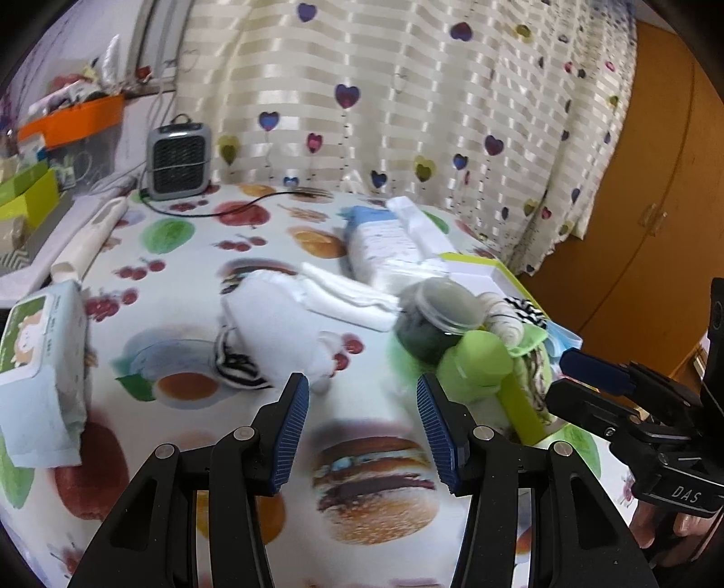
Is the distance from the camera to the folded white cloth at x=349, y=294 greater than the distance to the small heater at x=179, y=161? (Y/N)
N
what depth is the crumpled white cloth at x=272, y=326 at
17.2 centimetres
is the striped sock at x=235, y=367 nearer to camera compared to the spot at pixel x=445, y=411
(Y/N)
N
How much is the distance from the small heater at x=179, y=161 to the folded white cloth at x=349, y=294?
37.8 centimetres
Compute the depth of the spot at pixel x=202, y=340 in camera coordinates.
21.6 centimetres
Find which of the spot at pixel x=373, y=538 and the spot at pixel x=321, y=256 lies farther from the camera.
the spot at pixel x=321, y=256
